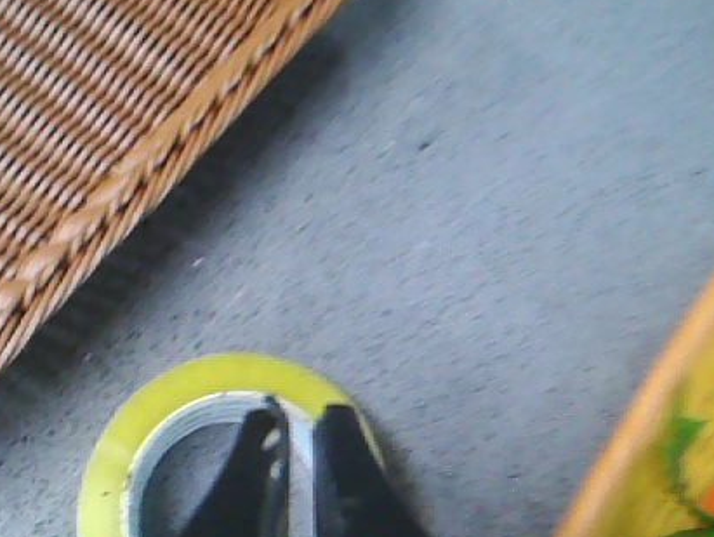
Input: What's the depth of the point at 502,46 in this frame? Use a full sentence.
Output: Measured from the camera, the point at 502,46 is 0.438 meters away.
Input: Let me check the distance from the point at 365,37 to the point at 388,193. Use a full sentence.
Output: The distance separating the point at 365,37 and the point at 388,193 is roughly 0.086 meters.
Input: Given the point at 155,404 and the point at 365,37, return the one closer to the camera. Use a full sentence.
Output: Checking the point at 155,404 against the point at 365,37, the one with less depth is the point at 155,404.
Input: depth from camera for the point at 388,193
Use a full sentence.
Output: In this image, the depth of the point at 388,193 is roughly 0.400 meters.
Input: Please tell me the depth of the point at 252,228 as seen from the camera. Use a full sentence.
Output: The distance from the camera to the point at 252,228 is 0.384 meters.
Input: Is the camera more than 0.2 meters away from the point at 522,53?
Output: yes
